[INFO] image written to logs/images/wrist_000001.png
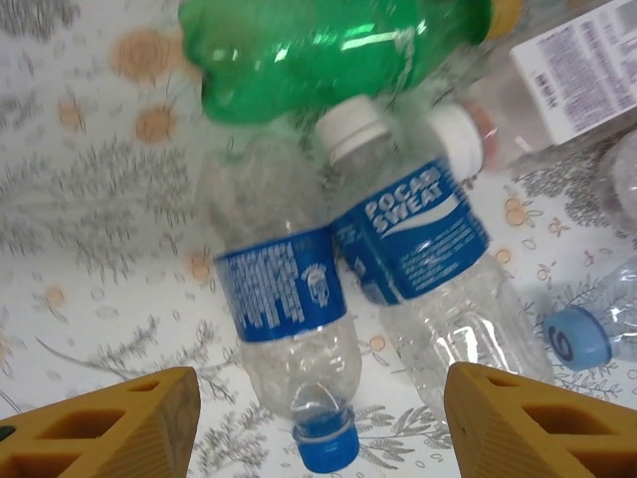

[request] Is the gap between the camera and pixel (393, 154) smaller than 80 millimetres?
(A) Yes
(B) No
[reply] B
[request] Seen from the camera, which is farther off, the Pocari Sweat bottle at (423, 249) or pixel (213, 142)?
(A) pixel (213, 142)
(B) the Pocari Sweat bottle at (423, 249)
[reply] A
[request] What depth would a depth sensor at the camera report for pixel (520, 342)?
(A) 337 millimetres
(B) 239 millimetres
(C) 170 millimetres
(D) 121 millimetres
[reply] C
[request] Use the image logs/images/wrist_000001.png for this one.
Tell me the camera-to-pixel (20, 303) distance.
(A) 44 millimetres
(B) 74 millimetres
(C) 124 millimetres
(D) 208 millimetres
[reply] D
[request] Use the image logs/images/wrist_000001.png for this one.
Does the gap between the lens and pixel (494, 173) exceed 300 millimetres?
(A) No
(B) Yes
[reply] A
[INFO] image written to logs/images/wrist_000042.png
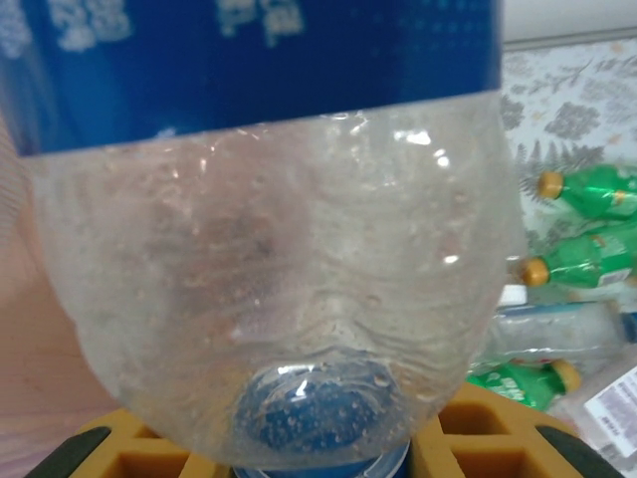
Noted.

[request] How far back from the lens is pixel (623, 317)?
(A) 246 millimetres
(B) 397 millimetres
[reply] B
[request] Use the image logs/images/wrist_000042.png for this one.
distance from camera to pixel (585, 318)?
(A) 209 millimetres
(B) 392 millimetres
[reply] B
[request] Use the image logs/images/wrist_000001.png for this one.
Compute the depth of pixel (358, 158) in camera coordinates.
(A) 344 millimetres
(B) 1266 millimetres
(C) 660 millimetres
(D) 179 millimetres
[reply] D
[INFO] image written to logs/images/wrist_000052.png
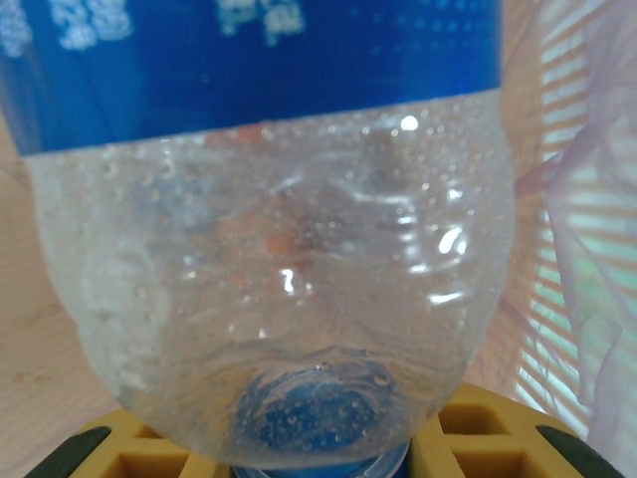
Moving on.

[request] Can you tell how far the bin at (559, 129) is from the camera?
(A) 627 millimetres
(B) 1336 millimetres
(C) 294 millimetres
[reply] C
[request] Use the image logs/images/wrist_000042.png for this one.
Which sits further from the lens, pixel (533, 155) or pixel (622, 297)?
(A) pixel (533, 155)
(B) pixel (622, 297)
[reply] A
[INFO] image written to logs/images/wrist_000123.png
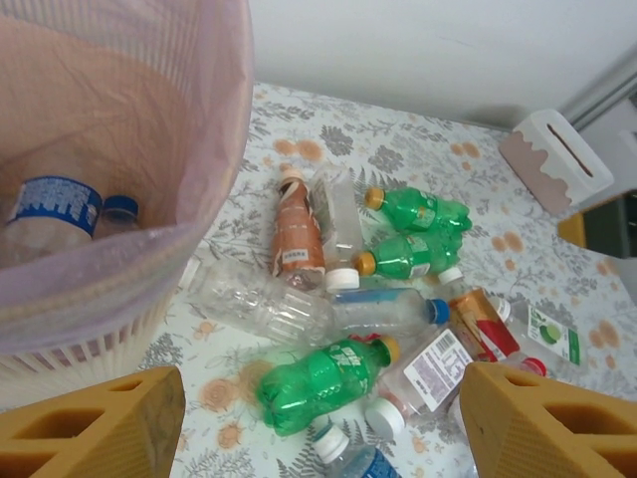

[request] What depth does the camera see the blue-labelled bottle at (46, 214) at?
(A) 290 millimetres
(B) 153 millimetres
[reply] A
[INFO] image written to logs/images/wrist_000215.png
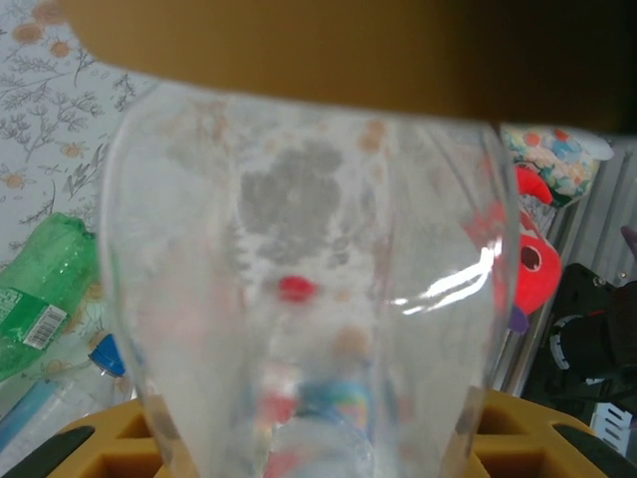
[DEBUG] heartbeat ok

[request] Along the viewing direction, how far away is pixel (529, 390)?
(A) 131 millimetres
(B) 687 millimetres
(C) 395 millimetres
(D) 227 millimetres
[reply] C
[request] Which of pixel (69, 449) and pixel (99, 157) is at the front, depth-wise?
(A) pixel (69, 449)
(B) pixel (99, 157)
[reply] A
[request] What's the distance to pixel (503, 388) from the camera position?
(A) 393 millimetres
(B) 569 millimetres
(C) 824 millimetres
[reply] A
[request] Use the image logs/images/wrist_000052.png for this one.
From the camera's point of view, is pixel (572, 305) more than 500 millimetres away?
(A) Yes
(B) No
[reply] B
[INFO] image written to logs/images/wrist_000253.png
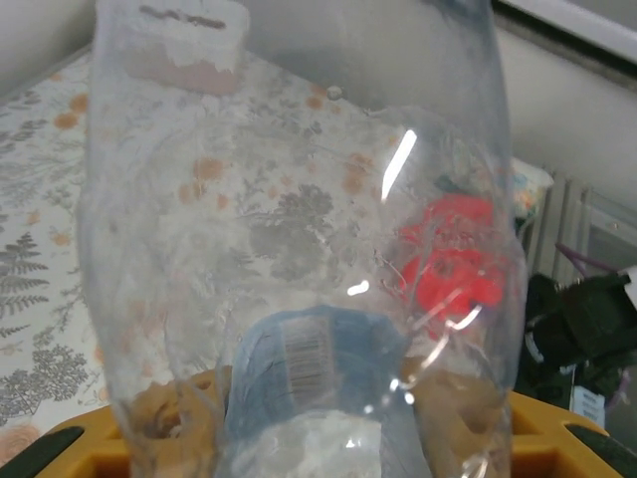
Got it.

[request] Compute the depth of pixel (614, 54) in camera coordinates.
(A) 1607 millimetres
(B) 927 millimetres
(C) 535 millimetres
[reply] C
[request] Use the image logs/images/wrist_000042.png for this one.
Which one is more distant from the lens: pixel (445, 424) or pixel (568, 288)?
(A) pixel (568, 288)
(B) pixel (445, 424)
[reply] A
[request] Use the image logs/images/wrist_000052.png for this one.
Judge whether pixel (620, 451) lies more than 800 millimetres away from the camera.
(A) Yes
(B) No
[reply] B
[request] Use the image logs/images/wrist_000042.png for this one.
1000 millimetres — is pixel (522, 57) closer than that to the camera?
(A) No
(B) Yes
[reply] B
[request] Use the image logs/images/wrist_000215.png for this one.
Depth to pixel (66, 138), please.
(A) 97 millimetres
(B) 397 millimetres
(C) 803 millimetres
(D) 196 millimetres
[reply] B
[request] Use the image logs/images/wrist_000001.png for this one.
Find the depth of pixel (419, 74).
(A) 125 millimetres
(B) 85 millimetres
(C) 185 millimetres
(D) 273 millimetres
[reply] C
